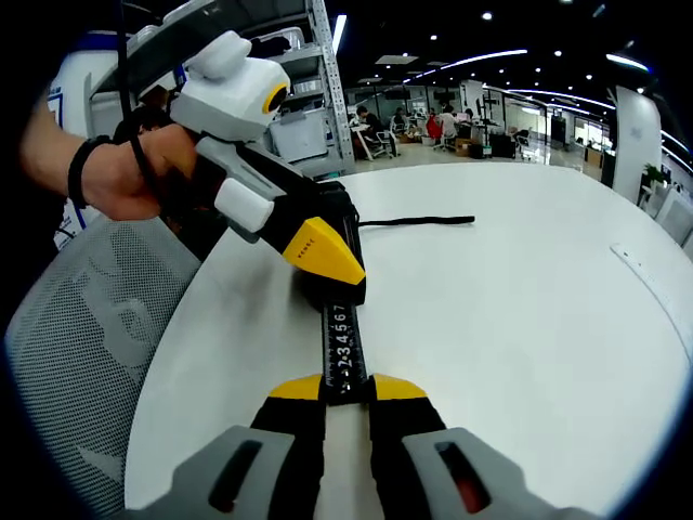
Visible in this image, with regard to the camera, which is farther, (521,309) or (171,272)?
(171,272)

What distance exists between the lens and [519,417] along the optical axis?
0.270ft

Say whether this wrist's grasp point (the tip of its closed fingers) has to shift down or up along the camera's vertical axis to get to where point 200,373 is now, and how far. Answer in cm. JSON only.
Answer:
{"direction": "down", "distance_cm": 2.2}

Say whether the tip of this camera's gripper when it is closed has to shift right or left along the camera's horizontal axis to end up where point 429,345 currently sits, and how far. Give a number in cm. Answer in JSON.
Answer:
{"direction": "right", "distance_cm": 4.8}

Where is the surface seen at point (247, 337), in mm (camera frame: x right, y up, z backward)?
(-84, -57, -169)

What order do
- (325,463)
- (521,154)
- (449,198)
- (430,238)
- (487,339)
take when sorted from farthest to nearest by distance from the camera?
(521,154)
(449,198)
(430,238)
(487,339)
(325,463)

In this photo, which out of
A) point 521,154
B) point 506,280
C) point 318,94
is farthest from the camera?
point 521,154

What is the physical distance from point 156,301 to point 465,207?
439 mm

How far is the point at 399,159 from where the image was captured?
12.874 ft

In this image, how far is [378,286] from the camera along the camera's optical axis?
194 millimetres

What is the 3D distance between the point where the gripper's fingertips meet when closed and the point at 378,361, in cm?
1.9

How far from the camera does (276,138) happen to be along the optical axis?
991 mm

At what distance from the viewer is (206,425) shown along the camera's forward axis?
105mm

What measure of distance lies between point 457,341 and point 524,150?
594.1cm

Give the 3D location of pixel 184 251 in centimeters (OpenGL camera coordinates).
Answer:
(-24.7, 2.4, -27.8)

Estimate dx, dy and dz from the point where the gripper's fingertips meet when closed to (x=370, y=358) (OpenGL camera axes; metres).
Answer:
(0.009, 0.004, -0.015)

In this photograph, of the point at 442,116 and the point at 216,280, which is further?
the point at 442,116

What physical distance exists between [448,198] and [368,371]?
29.5 centimetres

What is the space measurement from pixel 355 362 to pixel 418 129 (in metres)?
6.202

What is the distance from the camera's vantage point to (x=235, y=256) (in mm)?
287

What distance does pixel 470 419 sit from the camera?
0.304 feet

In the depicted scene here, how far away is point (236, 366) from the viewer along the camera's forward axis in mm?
146

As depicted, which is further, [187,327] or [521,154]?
[521,154]

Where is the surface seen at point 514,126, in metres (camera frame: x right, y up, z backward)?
(3.929, 3.385, -3.624)

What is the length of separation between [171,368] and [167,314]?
0.112m

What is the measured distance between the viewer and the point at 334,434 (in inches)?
4.00

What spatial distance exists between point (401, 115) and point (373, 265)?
6262 millimetres
